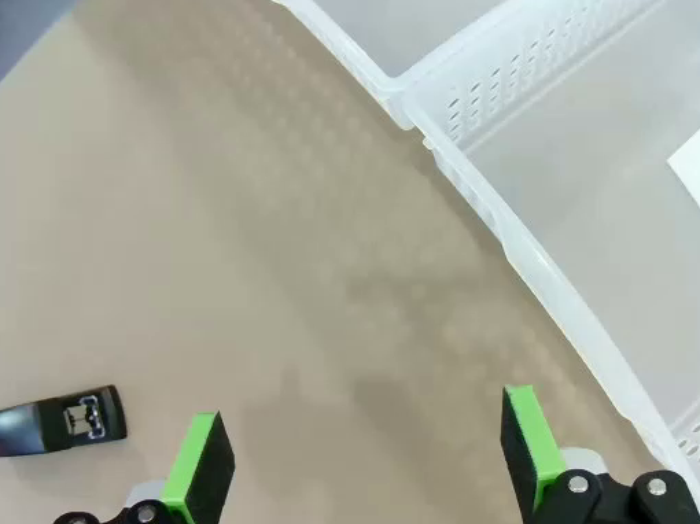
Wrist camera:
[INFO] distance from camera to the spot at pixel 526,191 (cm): 24.0
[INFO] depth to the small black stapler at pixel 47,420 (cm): 21.2
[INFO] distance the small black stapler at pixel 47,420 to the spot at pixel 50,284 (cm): 10.5
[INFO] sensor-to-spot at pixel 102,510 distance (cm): 25.8
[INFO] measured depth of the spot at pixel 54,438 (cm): 21.2
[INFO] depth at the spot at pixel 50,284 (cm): 28.3
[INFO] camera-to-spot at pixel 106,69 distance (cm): 29.5
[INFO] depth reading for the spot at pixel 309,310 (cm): 25.3
